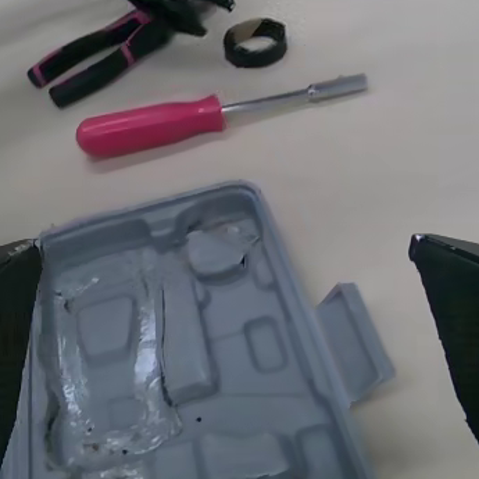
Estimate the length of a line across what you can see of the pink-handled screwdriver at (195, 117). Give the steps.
Physical span ≈ 17.9 cm
Edges: (78, 141), (367, 84)
Span in the image = √((367 - 78)² + (141 - 84)²) = 295 px
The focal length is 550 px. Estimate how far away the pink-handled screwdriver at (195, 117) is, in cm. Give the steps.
Distance = focal length · physical span / span in the image = 550 · 17.9 / 295 = 33.4 cm
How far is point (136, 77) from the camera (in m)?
0.39
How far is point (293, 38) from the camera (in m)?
0.39
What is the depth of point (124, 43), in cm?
38.2
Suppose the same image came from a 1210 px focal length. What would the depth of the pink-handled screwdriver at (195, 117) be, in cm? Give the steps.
Distance = focal length · physical span / span in the image = 1210 · 17.9 / 295 = 73.4 cm
